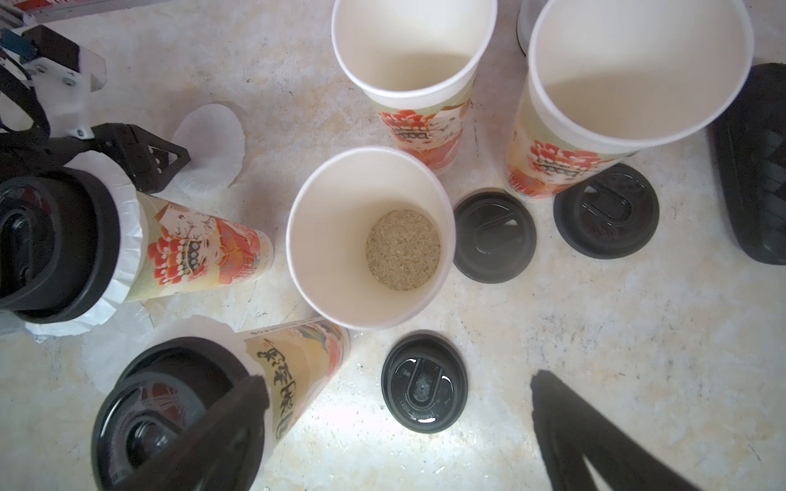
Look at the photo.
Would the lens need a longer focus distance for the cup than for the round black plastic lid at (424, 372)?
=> No
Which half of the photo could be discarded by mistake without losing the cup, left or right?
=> Left
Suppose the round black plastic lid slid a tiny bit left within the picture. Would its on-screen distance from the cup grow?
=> Yes
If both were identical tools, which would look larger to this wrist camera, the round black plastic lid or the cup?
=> The cup
